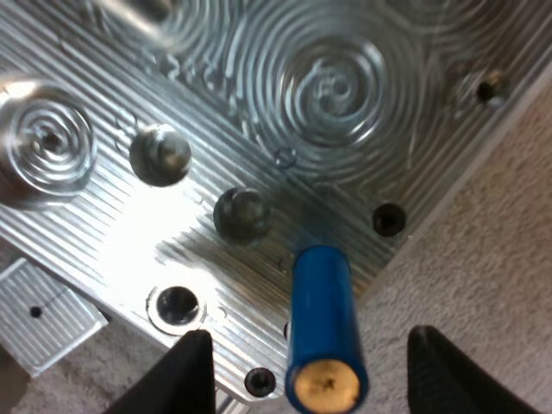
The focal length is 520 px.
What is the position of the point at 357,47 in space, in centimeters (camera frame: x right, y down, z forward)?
(2.1, -4.8, 14.9)

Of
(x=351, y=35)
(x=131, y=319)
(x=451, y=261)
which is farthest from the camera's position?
(x=451, y=261)

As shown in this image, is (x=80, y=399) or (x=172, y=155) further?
(x=80, y=399)

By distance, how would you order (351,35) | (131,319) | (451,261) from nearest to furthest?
(351,35)
(131,319)
(451,261)

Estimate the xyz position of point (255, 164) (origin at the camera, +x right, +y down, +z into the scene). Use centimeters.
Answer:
(-0.8, -1.6, 15.7)

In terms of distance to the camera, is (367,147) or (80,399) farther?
(80,399)

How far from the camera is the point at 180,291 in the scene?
0.167 metres

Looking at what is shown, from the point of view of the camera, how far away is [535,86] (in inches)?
6.00

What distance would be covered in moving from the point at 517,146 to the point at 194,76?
0.133 meters

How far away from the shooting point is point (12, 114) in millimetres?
151

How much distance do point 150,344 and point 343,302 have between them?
0.386 feet

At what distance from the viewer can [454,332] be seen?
0.745ft

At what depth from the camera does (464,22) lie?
0.148m

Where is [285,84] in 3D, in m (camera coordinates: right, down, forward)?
(0.001, -0.038, 0.151)

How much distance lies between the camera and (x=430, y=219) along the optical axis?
162 mm

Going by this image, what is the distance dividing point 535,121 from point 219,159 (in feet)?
0.428

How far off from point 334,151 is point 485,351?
5.02 inches

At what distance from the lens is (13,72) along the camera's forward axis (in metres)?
0.148

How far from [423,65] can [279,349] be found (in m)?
0.097

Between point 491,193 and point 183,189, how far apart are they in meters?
0.127

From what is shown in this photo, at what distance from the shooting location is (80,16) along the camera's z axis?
145 millimetres

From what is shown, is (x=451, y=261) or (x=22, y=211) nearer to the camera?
(x=22, y=211)

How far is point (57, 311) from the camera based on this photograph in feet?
0.644
